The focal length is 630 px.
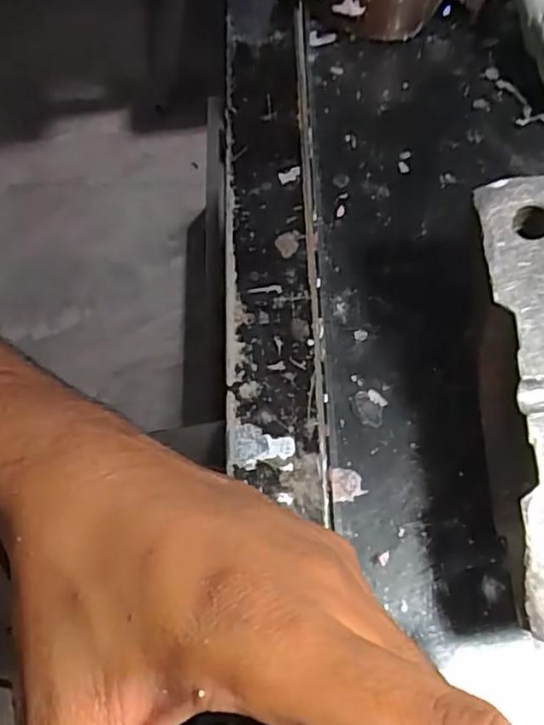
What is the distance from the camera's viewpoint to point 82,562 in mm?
137

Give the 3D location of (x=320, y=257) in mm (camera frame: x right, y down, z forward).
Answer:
(18, -37, 247)

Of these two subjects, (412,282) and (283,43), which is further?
(283,43)

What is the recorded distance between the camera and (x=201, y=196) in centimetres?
130.1

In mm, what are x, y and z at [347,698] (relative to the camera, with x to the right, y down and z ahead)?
(13, 57, 98)

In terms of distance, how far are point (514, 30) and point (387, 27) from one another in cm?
5.4

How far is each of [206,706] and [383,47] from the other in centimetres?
27.8

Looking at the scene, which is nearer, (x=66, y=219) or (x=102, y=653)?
(x=102, y=653)

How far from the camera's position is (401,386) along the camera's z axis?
0.220 meters

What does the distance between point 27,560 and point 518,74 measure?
0.879 ft

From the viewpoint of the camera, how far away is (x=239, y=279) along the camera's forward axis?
24.3 cm

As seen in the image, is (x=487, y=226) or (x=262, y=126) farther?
(x=262, y=126)

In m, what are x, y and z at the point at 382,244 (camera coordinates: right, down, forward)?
(0.041, -0.041, 0.249)

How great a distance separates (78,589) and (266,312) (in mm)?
128

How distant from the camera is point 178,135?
137.8 centimetres

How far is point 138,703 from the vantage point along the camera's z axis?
12.1cm

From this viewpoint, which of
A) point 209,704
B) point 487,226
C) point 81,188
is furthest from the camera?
point 81,188

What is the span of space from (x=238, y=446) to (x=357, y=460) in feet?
0.130

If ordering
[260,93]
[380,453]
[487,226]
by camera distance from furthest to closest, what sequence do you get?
1. [260,93]
2. [380,453]
3. [487,226]

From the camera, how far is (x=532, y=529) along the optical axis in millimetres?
155

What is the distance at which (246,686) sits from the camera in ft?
0.350

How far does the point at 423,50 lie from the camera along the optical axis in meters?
0.305

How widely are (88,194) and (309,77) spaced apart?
3.784ft
